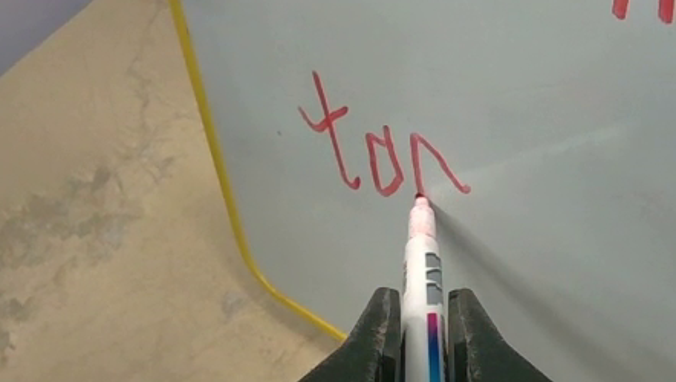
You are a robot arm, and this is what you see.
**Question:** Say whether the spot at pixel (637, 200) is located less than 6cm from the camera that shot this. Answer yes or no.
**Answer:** no

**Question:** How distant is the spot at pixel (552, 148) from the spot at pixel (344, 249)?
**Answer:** That's roughly 11.7cm.

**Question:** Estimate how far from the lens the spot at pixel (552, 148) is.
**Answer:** The camera is 16.5cm from the spot at pixel (552, 148).

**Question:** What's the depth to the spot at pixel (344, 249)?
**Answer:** It's roughly 26.4cm from the lens.

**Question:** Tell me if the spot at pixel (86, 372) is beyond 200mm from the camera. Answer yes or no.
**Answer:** yes

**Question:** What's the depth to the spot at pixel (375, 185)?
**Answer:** Depth: 22.8cm.

